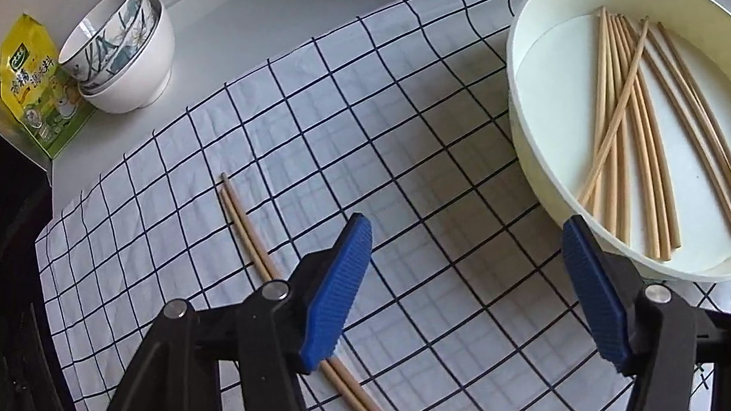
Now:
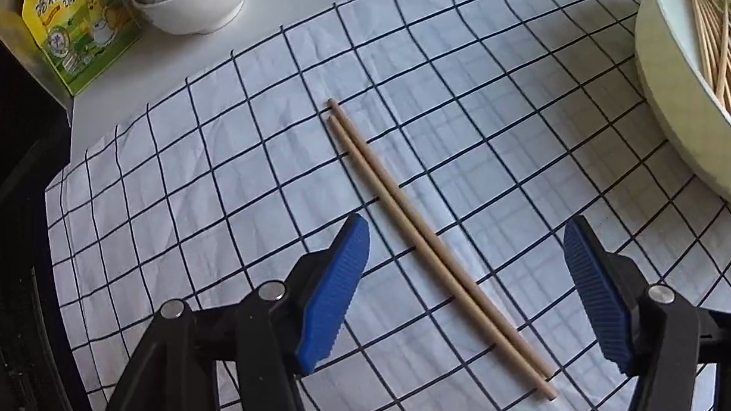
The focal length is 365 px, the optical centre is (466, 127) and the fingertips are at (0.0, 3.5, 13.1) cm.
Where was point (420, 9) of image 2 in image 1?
[296, 82]
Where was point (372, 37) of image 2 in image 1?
[256, 112]
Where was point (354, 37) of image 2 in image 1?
[242, 114]
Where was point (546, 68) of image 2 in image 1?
[410, 132]
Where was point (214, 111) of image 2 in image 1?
[144, 183]
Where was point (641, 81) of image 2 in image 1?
[513, 139]
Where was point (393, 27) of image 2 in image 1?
[273, 101]
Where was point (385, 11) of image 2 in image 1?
[266, 86]
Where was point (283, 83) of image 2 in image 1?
[190, 158]
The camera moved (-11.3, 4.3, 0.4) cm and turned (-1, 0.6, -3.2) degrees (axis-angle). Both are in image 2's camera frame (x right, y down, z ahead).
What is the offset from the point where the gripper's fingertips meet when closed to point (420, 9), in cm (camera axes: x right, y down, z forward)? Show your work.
Match in image 1: (296, 82)
Lens distortion: too large to triangulate
Depth by eye ≈ 29.1 cm
Right of the camera ≈ -3.8 cm
Down from the camera ≈ -9.8 cm
From the fingertips = (right, down, depth) - fingertips = (-3.8, -9.8, 29.1) - (0.0, 3.5, 13.1) = (-3.8, -13.3, 16.0) cm
Between the fingers? no
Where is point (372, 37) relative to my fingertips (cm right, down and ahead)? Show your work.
Match in image 1: (256, 112)
Lens distortion: too large to triangulate
Depth by eye ≈ 27.9 cm
Right of the camera ≈ -7.6 cm
Down from the camera ≈ -7.2 cm
From the fingertips = (right, down, depth) - fingertips = (-7.6, -7.2, 27.9) - (0.0, 3.5, 13.1) = (-7.6, -10.7, 14.8) cm
Between the fingers? no
